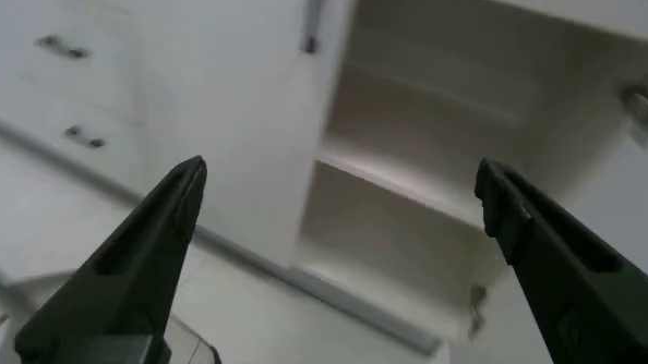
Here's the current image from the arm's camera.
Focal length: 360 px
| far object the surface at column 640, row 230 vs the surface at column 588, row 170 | The surface at column 588, row 170. |
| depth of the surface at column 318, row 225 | 86.5 centimetres. |
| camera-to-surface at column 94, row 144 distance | 85.6 centimetres. |
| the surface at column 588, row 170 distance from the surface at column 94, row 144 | 99.0 centimetres. |
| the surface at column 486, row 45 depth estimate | 83.9 centimetres. |
